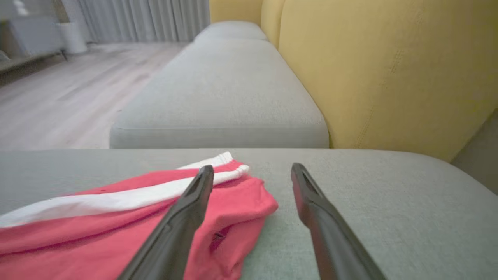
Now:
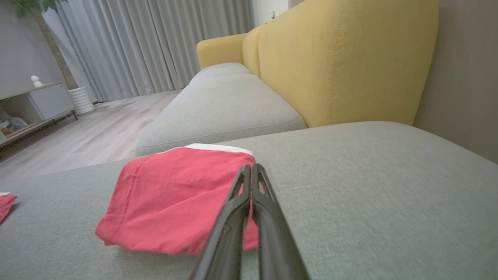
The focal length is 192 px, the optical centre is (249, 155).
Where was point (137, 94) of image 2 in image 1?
[136, 39]
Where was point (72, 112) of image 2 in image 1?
[61, 50]
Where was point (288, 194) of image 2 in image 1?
out of view
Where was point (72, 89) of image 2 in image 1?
[63, 23]
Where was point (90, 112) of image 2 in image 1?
[82, 53]
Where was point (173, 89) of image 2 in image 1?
[177, 40]
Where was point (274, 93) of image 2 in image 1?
[294, 79]
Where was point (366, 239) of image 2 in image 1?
out of view
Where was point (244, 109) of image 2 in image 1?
[255, 98]
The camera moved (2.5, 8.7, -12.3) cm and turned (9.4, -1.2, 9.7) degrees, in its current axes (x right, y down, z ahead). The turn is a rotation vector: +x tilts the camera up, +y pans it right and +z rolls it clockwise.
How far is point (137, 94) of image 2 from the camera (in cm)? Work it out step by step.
Same point in image 1: (136, 39)
Lens distortion: small
Without the rotation = (136, 39) rotated by (-9.4, 1.2, -9.7) degrees = (135, 97)
Disparity in y = 97 - 94 = 3 px, too small to triangulate
Estimated depth ≈ 336.8 cm
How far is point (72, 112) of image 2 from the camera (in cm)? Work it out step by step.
Same point in image 1: (61, 50)
Lens distortion: too large to triangulate
Estimated depth ≈ 242.0 cm
